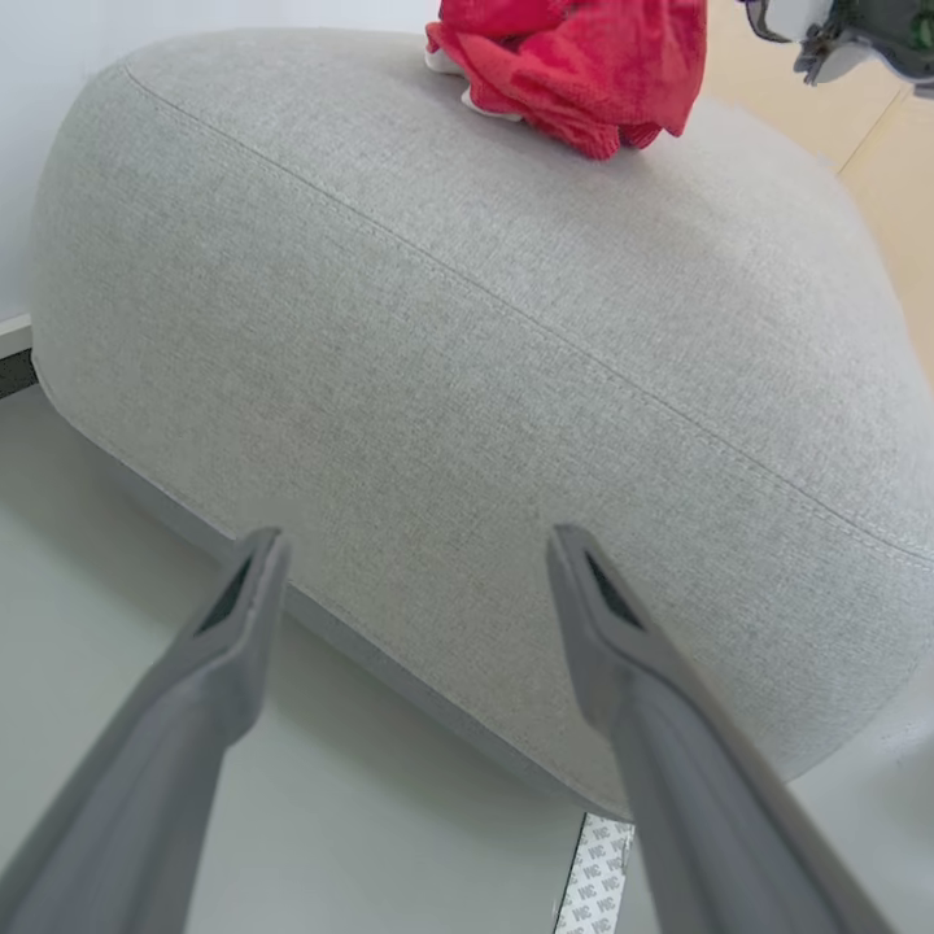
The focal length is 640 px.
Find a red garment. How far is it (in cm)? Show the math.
Pixel: (579, 65)
Edges: (467, 79), (702, 79)
Size in the image = 702 - 467 = 235 px
Physical size ≈ 12.5 cm
Depth = focal length * physical size / size in the image = 640 * 12.5 / 235 = 34.0 cm
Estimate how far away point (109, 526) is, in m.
0.500
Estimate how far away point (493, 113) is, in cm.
36.0
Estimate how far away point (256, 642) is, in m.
0.087
